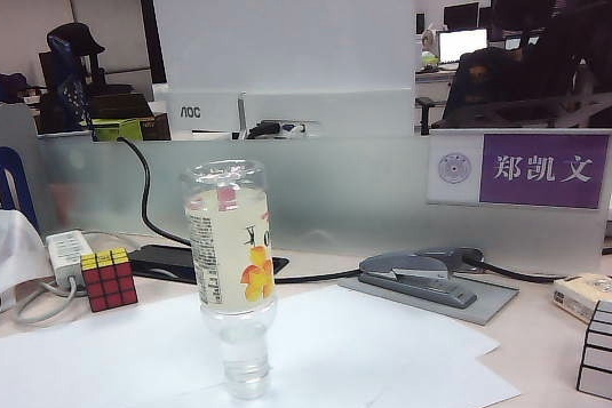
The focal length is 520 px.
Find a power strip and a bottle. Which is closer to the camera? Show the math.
Power strip: pixel (66, 246), depth ≈ 77.1 cm
Bottle: pixel (227, 210), depth ≈ 37.6 cm
Comparison: 37.6 < 77.1
Closer: bottle
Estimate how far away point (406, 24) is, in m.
0.708
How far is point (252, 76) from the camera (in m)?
0.895
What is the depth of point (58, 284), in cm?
69.2
